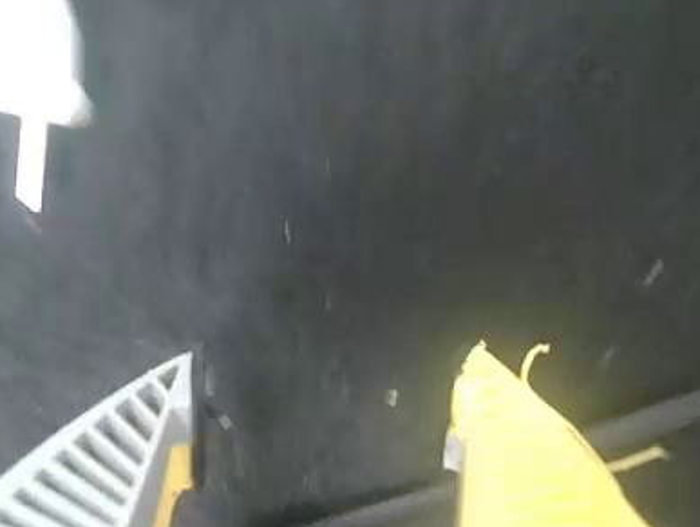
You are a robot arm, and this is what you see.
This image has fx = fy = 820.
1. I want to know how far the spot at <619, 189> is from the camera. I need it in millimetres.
Roughly 149 mm.
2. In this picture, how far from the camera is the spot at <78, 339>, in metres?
Roughly 0.146 m.
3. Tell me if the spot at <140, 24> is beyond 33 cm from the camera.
No.
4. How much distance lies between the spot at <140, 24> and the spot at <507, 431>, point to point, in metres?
Roughly 0.086 m.
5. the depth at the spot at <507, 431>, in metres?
Roughly 0.107 m.
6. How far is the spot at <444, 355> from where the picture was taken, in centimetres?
Roughly 15.4 cm.
